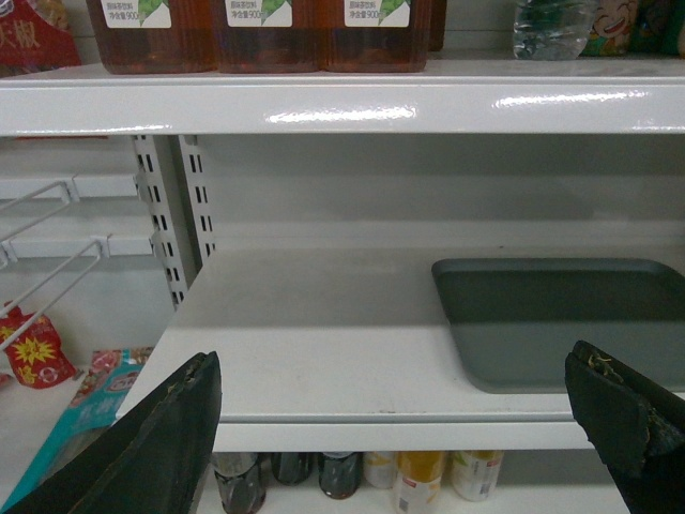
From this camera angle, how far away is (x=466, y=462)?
58.7 centimetres

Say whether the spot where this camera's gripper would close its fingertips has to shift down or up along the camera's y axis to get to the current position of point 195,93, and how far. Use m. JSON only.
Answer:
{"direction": "up", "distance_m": 0.123}

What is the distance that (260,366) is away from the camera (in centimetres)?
46.3

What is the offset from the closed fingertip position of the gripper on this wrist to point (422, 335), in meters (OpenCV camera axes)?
(0.071, 0.057, 0.406)

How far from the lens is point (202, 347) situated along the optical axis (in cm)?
49.2

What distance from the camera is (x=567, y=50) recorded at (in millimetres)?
384

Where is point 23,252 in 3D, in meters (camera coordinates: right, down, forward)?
(-0.494, -0.023, 0.649)

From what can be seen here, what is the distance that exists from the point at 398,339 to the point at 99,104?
36.4cm

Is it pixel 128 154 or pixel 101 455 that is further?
pixel 128 154

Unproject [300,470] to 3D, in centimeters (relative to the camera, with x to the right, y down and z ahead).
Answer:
(-7.8, 30.1, 64.1)

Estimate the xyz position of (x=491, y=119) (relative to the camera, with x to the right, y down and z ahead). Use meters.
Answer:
(0.079, -0.085, 0.249)

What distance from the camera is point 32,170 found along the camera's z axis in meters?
0.61

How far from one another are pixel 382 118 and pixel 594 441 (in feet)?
0.67

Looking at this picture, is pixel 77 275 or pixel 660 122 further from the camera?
pixel 77 275

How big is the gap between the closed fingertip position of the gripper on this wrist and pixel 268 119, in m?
0.20

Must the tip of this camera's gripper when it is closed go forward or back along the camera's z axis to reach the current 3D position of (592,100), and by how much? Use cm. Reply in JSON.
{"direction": "forward", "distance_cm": 14.3}

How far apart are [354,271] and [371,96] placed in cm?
40.3

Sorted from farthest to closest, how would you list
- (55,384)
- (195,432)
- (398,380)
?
(55,384)
(398,380)
(195,432)

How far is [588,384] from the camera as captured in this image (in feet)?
0.30

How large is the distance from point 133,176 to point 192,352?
0.29m

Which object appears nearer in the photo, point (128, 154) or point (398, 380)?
point (398, 380)

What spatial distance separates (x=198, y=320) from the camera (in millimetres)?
538

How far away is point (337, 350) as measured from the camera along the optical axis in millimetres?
485

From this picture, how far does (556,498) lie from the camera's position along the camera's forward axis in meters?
0.62

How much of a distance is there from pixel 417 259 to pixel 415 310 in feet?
0.44

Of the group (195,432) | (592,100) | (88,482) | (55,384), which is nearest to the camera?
(88,482)

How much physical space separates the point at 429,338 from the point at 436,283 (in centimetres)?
9.9
